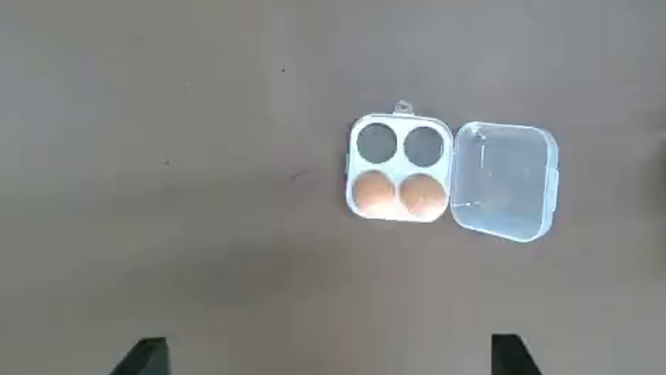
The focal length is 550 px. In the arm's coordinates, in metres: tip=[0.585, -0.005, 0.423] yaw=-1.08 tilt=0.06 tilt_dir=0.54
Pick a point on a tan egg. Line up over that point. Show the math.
Tan egg: at (424, 195)
Going straight down, the gripper lands at: (359, 182)
Error right in the image ≈ 0.063 m
Error up in the image ≈ -0.012 m
Image right, in the arm's axes = (cos(yaw), sin(yaw)) = (cos(-1.08), sin(-1.08)) = (0.471, -0.882)
Image up, in the arm's axes = (-sin(yaw), cos(yaw)) = (0.882, 0.471)
Move = error right * image right + error up * image up = 0.063 * (0.471, -0.882) + (-0.012) * (0.882, 0.471) = (0.019, -0.061) m
Target = tip + move = (0.585, -0.005) + (0.019, -0.061) = (0.604, -0.066) m
Distance to move = sqrt(0.019^2 + (-0.061)^2) = 0.064 m
Already lined up (within 0.02 m)? 0.064 >= 0.02, so no
